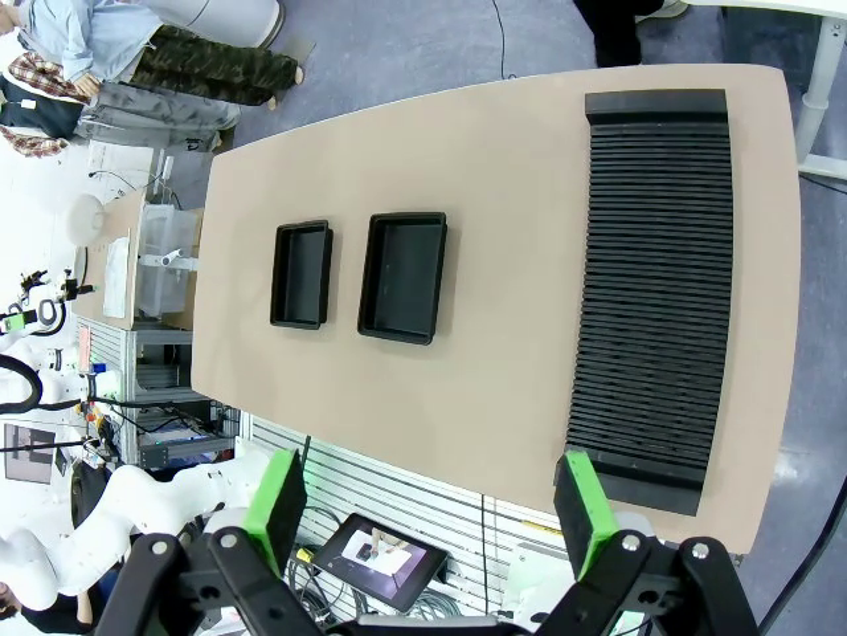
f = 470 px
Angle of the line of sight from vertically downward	35°
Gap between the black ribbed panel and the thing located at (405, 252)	202 mm
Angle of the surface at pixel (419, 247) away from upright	89°
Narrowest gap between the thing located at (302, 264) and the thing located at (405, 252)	89 mm
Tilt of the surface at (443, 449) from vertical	90°
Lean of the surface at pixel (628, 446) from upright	85°
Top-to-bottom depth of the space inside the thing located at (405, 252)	30 mm
